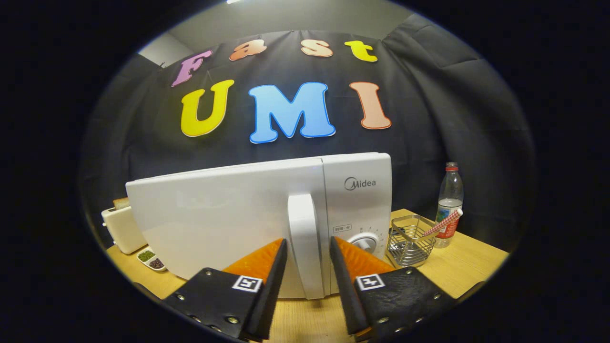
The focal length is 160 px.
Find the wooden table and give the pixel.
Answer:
[472,264]

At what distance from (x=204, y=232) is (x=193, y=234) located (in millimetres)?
20

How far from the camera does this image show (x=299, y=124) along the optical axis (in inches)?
22.27

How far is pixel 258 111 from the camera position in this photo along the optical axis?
547 mm

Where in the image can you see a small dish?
(151, 259)

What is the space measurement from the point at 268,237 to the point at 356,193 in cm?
9.5

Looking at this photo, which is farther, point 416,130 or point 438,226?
point 416,130

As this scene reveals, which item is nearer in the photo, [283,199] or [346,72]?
[283,199]

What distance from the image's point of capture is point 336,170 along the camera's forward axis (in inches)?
5.06

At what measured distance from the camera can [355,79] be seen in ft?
1.922

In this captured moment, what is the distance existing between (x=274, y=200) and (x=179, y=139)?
71.7cm

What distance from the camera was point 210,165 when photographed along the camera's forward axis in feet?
1.762

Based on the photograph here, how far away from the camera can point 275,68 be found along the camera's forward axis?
1.800 ft

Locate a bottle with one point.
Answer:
[449,205]

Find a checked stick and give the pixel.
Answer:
[443, 222]

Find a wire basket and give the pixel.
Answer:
[409,240]

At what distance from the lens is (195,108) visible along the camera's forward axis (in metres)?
0.515

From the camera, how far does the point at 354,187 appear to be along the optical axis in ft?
0.435

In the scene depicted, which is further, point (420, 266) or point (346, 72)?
point (346, 72)

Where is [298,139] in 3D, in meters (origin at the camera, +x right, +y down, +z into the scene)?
(-0.044, -0.164, 0.567)

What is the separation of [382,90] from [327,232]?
0.799 meters

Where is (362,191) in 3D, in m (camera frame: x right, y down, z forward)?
(0.048, 0.014, 0.134)

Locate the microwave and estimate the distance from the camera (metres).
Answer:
(228, 224), 0.131 metres
